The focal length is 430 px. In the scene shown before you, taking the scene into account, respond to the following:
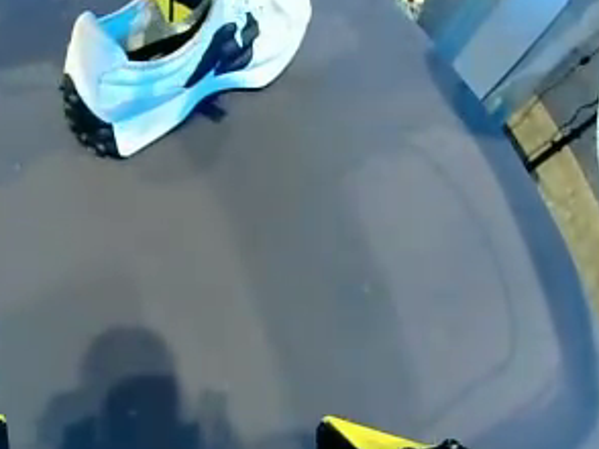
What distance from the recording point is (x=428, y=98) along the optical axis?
0.500m

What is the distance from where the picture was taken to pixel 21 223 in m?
0.289

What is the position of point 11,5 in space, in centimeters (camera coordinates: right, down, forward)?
(-30.9, -27.0, 37.2)

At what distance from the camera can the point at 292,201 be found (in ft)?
1.239

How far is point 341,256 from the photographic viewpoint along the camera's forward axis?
37.3 cm

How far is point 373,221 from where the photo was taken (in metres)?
0.400

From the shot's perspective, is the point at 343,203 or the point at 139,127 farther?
the point at 343,203

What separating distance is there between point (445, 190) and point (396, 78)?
0.147 m

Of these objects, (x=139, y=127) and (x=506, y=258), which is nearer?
(x=139, y=127)

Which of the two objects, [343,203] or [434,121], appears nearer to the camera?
[343,203]

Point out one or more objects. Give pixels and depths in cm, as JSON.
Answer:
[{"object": "shoe", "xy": [221, 70], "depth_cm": 35.9}]

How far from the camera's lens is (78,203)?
31.2cm

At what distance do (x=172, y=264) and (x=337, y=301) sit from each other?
13.9cm

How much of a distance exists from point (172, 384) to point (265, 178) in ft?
0.624

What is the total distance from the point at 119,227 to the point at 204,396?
0.147 m

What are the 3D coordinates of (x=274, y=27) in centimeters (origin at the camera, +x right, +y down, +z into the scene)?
(-1.4, -18.9, 38.7)

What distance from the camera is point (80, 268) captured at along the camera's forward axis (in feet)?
0.962

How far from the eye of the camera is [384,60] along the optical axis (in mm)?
501
